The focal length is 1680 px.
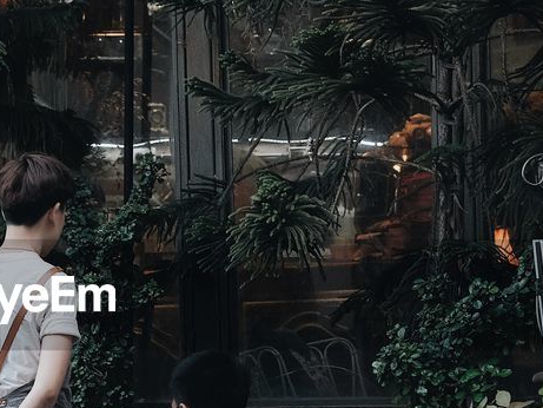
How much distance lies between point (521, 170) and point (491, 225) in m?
0.90

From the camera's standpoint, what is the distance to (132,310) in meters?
7.03

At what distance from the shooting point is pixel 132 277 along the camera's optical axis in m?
7.02

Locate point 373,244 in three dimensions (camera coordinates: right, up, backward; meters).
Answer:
(0.46, -0.18, -7.59)

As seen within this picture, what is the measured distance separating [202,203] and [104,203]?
76cm

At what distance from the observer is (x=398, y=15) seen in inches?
246

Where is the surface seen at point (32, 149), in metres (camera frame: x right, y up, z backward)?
(-1.06, 0.24, -7.40)

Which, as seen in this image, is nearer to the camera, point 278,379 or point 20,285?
point 20,285

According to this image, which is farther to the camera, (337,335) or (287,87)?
(337,335)

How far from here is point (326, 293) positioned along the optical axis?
7.61 meters

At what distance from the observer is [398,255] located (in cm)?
756

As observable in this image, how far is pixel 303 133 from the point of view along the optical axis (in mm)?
7728

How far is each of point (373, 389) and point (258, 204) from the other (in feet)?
4.85

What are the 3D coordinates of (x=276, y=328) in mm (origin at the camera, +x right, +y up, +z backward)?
(22, -566, -7640)

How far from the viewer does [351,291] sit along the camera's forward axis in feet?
24.9

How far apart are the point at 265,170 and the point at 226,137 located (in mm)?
622

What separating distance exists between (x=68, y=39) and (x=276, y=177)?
1.81 m

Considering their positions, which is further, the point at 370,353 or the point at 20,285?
the point at 370,353

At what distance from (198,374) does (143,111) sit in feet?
6.90

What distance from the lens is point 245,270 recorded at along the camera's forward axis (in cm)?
760

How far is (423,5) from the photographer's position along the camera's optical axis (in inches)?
246
